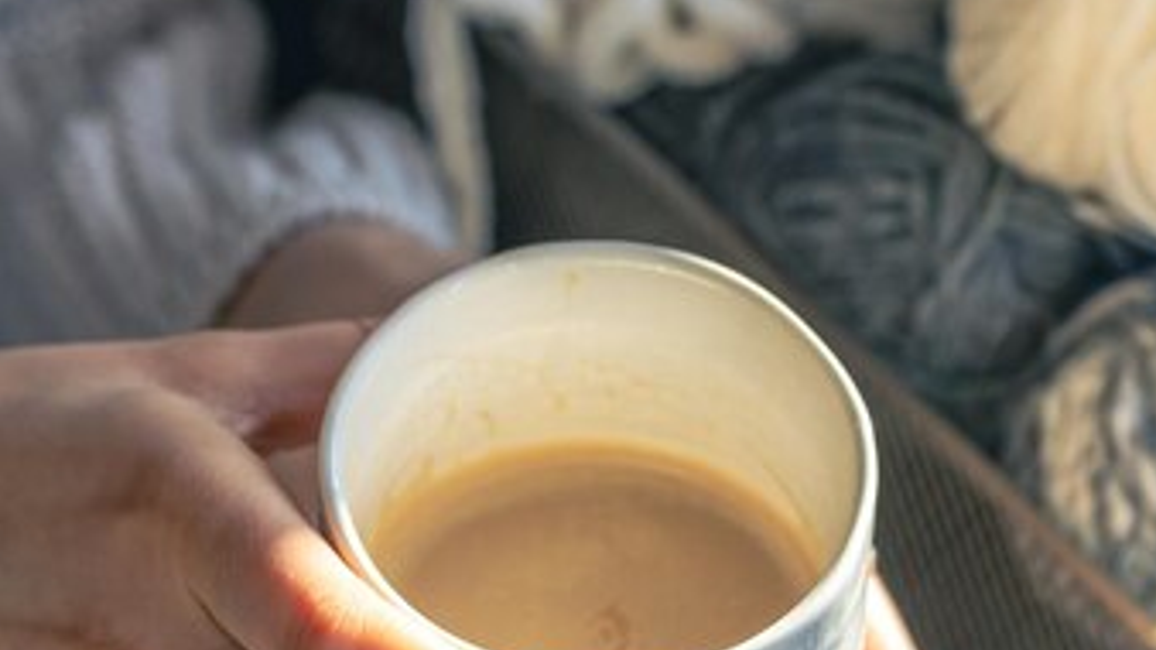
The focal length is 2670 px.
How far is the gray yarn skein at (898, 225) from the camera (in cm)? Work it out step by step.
Edge pixels: (645, 96), (993, 445)
Real span: about 14.4 cm
Apparent span = sqrt((993 - 645)^2 + (445 - 96)^2) = 493 px
Depth = focal length * real span / apparent span = 2670 * 14.4 / 493 = 78.0 cm
